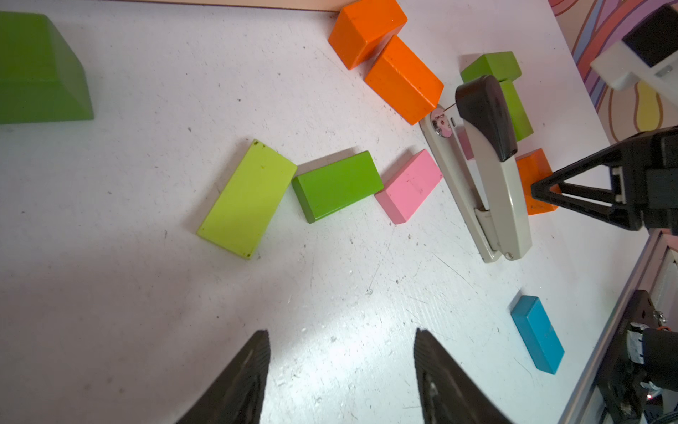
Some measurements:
Say which is more distant from the camera: the lime block at pixel [247, 199] or the pink block at pixel [407, 185].
The pink block
quick q: the green block at pixel [338, 185] under 7 cm from the cam?
No
Is point [372, 266] out past 9.7 cm from the camera?
Yes
between point [217, 389] and point [565, 396] which is further from camera
Point [565, 396]
Please compute the straight-line distance between the lime block at pixel [247, 199] and point [372, 266].
Roughly 9.7 cm
